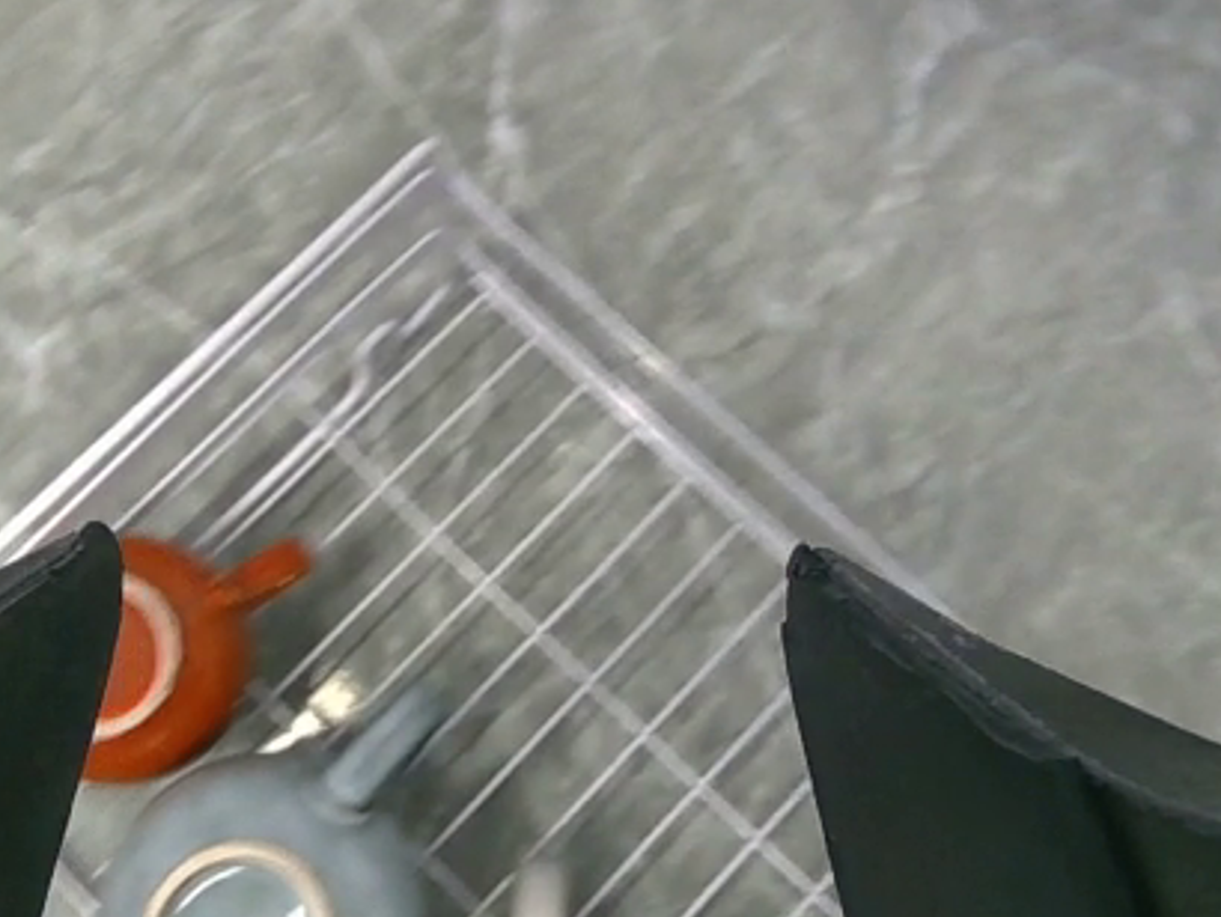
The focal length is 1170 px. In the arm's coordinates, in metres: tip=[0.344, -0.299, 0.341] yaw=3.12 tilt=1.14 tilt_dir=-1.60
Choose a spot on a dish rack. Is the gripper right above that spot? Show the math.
Dish rack: at (549, 537)
Spot straight below the gripper: (477, 682)
Gap right in the picture ≈ 0.028 m
Gap up in the picture ≈ 0.059 m
Picture right, in the arm's axes = (cos(yaw), sin(yaw)) = (cos(3.12), sin(3.12)) = (-1.000, 0.022)
Picture up, in the arm's axes = (-sin(yaw), cos(yaw)) = (-0.022, -1.000)
Move = gap right × picture right + gap up × picture up = 0.028 × (-1.000, 0.022) + 0.059 × (-0.022, -1.000) = (-0.029, -0.058) m
Goal = tip + move = (0.344, -0.299) + (-0.029, -0.058) = (0.315, -0.357) m
Length of the move = √((-0.029)² + (-0.058)²) = 0.065 m
Lined up (within 0.02 m)? 0.065 ≥ 0.02, so no
